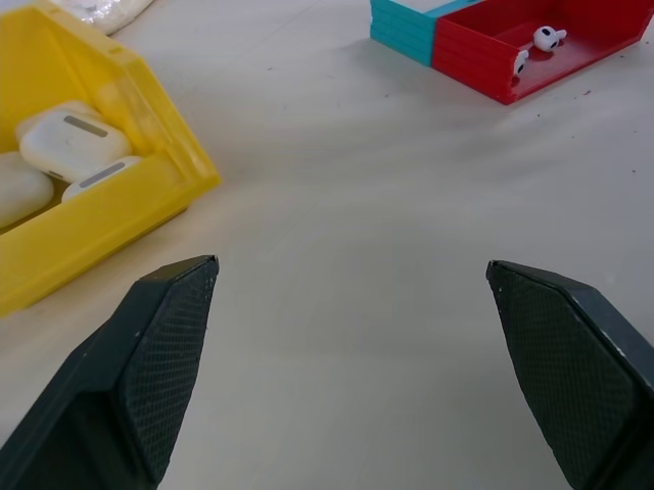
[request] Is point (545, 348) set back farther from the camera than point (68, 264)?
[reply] No.
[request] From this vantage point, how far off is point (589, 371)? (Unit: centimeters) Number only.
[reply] 6.5
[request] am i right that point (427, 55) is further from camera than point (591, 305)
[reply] Yes.
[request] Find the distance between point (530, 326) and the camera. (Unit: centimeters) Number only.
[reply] 8.1
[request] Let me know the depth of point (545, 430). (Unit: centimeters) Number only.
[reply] 7.5
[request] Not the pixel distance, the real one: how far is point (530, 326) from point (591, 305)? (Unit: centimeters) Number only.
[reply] 1.4
